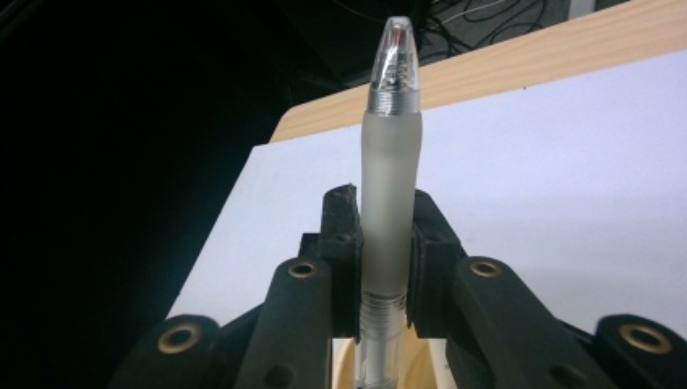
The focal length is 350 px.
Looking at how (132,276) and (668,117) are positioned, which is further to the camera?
(132,276)

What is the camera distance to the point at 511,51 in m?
0.35

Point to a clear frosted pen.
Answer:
(391, 162)

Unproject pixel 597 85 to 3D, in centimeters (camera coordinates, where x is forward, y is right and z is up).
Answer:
(25.5, 18.6, 8.0)

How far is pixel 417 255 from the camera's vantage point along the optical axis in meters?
0.08

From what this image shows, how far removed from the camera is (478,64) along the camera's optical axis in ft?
1.23

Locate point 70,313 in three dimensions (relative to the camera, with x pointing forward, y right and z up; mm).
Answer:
(976, -761, -332)

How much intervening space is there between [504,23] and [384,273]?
4.848ft

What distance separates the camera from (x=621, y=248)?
0.641 ft

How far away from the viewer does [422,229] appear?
86mm

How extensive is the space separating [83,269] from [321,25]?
1.22 m

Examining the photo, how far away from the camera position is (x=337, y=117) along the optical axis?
1.592 feet

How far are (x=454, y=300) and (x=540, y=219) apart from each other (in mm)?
189

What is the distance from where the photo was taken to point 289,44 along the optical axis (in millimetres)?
1540

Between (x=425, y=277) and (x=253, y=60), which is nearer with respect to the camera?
(x=425, y=277)

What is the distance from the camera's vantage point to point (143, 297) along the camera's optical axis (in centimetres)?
110.9

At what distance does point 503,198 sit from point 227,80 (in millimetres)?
1343

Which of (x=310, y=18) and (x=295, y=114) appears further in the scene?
(x=310, y=18)
